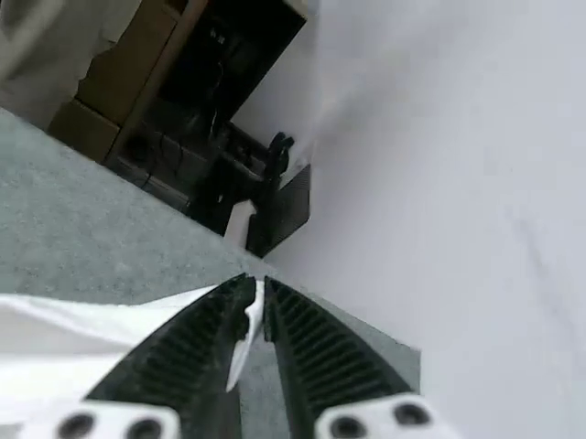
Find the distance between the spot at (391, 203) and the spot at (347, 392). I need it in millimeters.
872 mm
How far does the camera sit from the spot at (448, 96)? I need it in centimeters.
91.6 cm
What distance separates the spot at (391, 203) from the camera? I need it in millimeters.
925 mm
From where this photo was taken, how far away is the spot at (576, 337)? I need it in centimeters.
49.0 cm
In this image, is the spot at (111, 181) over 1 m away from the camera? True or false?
false
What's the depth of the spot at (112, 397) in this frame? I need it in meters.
0.079 m
